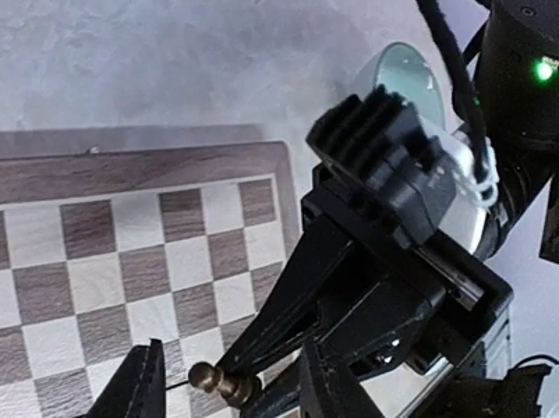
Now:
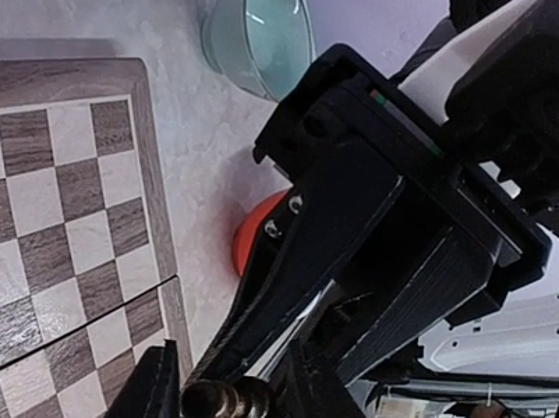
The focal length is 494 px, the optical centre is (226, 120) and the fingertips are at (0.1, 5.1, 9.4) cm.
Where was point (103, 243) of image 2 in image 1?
[246, 299]
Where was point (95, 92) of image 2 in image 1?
[243, 173]
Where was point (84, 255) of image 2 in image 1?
[228, 309]
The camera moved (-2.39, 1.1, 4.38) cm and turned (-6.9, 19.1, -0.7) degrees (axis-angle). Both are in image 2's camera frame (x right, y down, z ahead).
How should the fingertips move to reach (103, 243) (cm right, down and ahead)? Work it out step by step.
Same point in image 1: (246, 299)
Lens distortion: too large to triangulate
Estimated depth ~ 26.5 cm
Right of the camera ~ -6.8 cm
Down from the camera ~ 6.9 cm
Offset = (right, down, depth) - fingertips = (-6.8, 6.9, 26.5) - (0.1, 5.1, 9.4) = (-6.9, 1.8, 17.1) cm
Would the fingertips close on that exact spot? no
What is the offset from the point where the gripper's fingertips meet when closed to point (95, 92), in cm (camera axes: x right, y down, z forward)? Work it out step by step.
Same point in image 1: (243, 173)
Lens distortion: too large to triangulate
Estimated depth ~ 27.1 cm
Right of the camera = (x - centre x) * depth / focal length = (95 - 226) * 27.1 / 494 = -7.2 cm
Down from the camera = (y - centre y) * depth / focal length = (92 - 120) * 27.1 / 494 = -1.5 cm
Offset = (right, down, depth) - fingertips = (-7.2, -1.5, 27.1) - (0.1, 5.1, 9.4) = (-7.3, -6.6, 17.7) cm
Would the fingertips close on that exact spot? no
